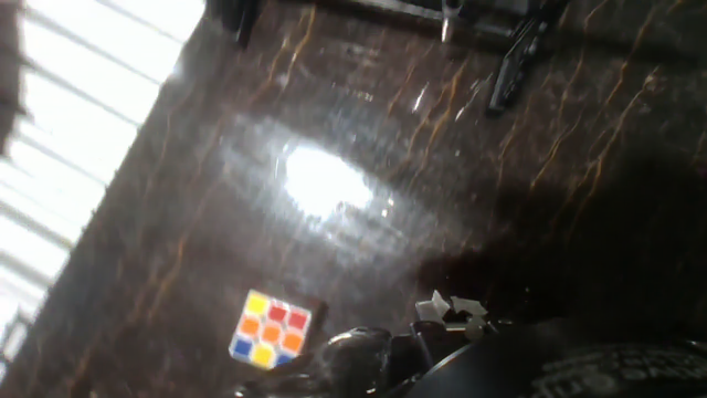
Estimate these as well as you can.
Work out how far the surface at (264, 306) is from the camera's viewpoint.
[A] 28.0 cm
[B] 41.3 cm
[C] 19.0 cm
[B] 41.3 cm
quick check: the surface at (245, 334) or the surface at (120, 270) closer to cam?
[A] the surface at (120, 270)
[B] the surface at (245, 334)
[B] the surface at (245, 334)
What's the depth of the surface at (289, 128) in this frame?
[A] 46.6 cm
[B] 70.7 cm
[C] 30.7 cm
[A] 46.6 cm
